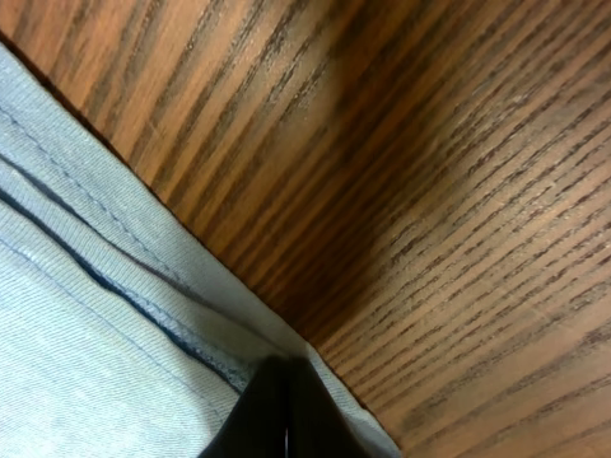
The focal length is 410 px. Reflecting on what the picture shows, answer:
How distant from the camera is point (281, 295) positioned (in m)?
0.086

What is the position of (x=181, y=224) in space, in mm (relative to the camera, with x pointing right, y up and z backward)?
(-24, 1, -80)

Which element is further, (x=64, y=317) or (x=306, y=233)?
(x=64, y=317)

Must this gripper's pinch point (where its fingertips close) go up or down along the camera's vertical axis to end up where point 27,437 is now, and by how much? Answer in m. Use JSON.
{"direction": "down", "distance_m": 0.036}

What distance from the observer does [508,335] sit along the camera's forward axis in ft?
0.279

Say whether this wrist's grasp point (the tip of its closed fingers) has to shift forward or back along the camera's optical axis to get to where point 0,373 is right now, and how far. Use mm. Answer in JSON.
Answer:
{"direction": "forward", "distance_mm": 21}

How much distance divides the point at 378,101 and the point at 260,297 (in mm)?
46

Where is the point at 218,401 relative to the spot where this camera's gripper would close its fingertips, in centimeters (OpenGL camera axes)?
(-1.8, -1.0, -1.1)

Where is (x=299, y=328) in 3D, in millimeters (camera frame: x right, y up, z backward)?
(-1, -22, -90)

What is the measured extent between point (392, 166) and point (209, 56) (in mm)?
34

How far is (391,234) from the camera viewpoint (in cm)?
7.6

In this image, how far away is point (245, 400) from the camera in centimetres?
7.0

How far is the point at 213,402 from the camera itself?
10.7 centimetres

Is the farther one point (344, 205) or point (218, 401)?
point (218, 401)

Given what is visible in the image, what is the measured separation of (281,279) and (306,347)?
1.9cm

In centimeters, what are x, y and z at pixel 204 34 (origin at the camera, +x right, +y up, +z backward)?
(-1.5, 3.0, -6.2)

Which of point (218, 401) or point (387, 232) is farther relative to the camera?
point (218, 401)

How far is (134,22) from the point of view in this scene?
62mm

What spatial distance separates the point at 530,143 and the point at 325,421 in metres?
0.053

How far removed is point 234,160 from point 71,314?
0.200 feet

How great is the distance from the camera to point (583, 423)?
0.313 ft

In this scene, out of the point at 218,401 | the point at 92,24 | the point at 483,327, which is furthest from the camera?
the point at 218,401

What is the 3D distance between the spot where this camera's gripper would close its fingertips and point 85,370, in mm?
57

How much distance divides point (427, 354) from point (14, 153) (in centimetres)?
9.3

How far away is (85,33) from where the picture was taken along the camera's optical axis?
6.3 centimetres

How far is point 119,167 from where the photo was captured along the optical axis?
7.5 centimetres

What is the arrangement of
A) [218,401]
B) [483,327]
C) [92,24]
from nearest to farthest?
[92,24] < [483,327] < [218,401]
